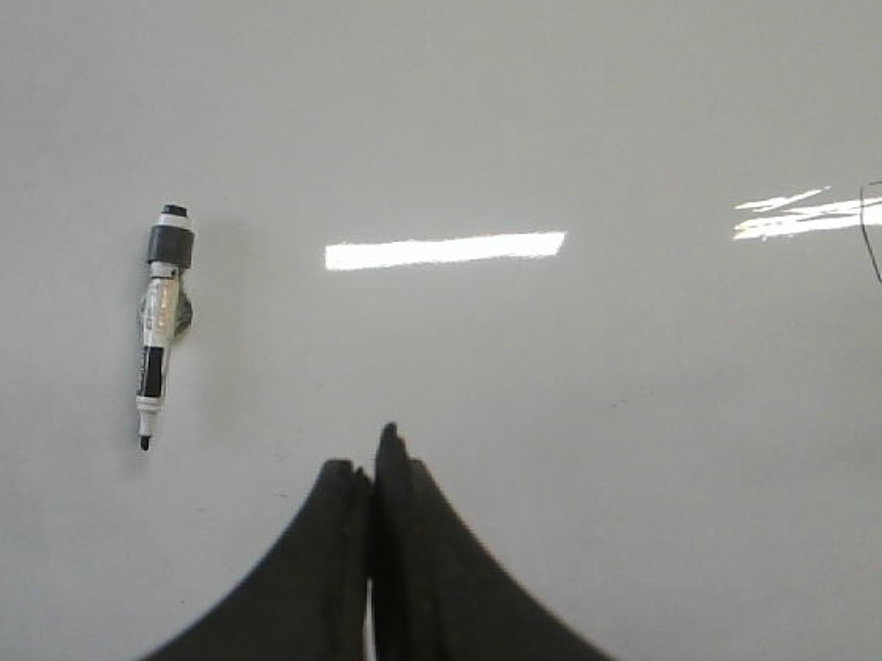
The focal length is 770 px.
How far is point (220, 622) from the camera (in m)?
0.07
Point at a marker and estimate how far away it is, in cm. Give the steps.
Pixel: (171, 245)
Opposite edges: (145, 450), (175, 206)
Apparent span = sqrt((175 - 145)^2 + (450 - 206)^2) = 246 px
Physical span: about 13.8 cm
Depth = focal length * physical span / apparent span = 770 * 13.8 / 246 = 43.2 cm
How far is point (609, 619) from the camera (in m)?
0.49
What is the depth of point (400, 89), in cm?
46.7
